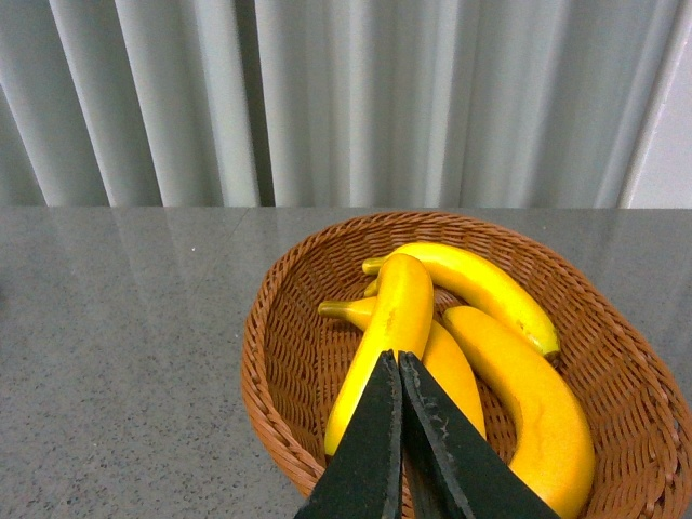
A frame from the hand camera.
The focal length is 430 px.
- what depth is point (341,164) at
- 25.5 inches
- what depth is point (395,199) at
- 26.7 inches
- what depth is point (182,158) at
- 25.4 inches
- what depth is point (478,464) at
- 2.5 inches
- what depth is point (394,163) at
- 25.8 inches
